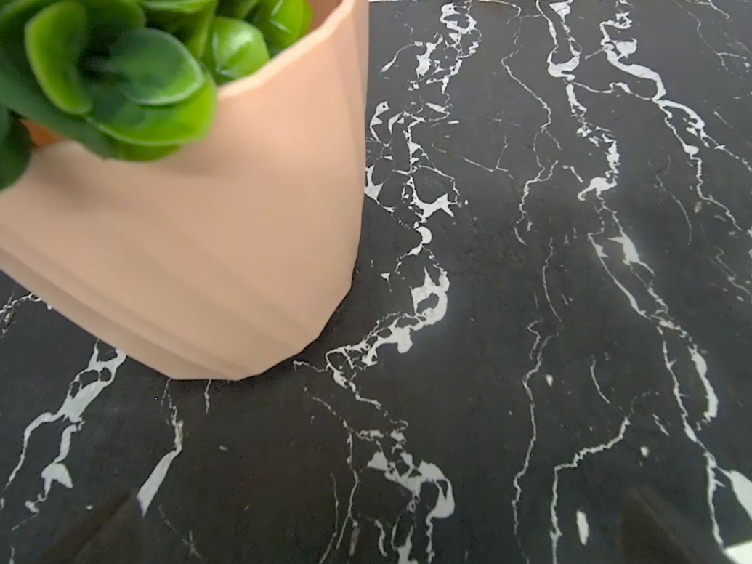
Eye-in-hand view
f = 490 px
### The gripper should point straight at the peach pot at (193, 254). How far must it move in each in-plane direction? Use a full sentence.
The gripper is lined up with the peach pot once it moves 4.7 cm to the left and 3.1 cm up.

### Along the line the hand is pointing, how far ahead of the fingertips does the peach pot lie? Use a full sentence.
For the fingertips to be even with the peach pot, the arm must advance 4.2 cm.

